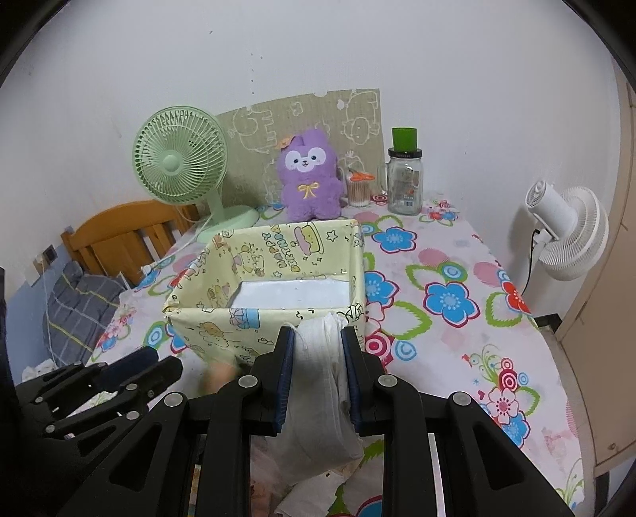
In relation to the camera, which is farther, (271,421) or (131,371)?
(131,371)

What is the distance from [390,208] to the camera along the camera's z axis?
1.665 ft

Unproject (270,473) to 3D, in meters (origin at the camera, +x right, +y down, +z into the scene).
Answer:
(-0.038, 0.171, 0.153)

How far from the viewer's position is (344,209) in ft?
1.813

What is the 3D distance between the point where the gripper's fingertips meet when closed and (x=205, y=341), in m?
0.151

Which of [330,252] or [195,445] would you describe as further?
[330,252]

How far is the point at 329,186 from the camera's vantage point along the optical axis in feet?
1.628

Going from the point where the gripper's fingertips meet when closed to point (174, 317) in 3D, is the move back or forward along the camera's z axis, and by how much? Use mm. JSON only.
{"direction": "forward", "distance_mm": 73}

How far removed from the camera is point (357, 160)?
56.4cm

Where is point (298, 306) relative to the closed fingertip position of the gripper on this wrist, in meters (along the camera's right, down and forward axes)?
(-0.024, 0.008, 0.187)

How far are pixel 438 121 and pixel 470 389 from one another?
1.919ft

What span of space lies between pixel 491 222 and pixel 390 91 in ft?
1.590

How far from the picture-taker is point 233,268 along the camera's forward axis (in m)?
0.344

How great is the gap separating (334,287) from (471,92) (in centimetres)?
60.2

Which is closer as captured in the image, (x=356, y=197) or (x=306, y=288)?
(x=306, y=288)

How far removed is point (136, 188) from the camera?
62.7cm

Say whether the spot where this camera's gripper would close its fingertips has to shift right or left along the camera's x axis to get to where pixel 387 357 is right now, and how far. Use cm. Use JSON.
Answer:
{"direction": "right", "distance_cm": 7.5}

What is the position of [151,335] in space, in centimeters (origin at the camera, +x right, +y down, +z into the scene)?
(-26.2, 10.0, 31.6)

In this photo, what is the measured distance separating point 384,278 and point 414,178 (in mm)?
241

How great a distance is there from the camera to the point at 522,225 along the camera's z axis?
586 millimetres

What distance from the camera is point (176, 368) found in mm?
140

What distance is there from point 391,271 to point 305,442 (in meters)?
0.299

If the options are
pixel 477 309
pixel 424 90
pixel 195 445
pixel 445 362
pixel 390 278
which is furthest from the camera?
pixel 424 90

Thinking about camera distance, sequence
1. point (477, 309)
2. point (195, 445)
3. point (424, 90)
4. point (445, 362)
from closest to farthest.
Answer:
1. point (195, 445)
2. point (445, 362)
3. point (477, 309)
4. point (424, 90)

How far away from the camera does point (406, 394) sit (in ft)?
0.221

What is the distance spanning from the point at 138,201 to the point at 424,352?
89.2cm

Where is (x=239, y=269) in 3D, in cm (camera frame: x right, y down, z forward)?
(-11.5, -0.5, 35.2)
